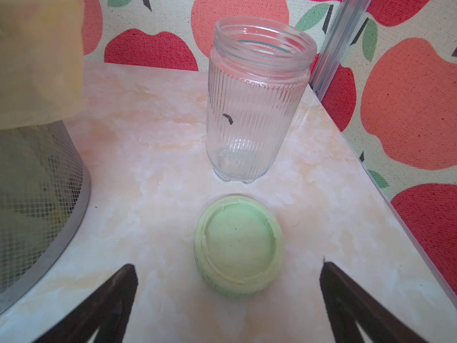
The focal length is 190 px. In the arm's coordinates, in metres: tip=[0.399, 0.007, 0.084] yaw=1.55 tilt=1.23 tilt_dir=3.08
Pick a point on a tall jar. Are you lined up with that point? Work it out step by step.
Tall jar: pixel (246, 91)
Going straight down, the gripper lands at: (214, 306)
Gap right in the picture ≈ 0.008 m
Gap up in the picture ≈ 0.100 m
Picture right, in the arm's axes = (cos(yaw), sin(yaw)) = (cos(1.55), sin(1.55)) = (0.021, 1.000)
Picture up, in the arm's axes = (-sin(yaw), cos(yaw)) = (-1.000, 0.021)
Move = gap right × picture right + gap up × picture up = 0.008 × (0.021, 1.000) + 0.100 × (-1.000, 0.021) = (-0.100, 0.010) m
Target = tip + move = (0.399, 0.007) + (-0.100, 0.010) = (0.299, 0.017) m
Distance to move = √((-0.100)² + 0.010²) = 0.100 m
Lined up (within 0.02 m)? 0.100 ≥ 0.02, so no
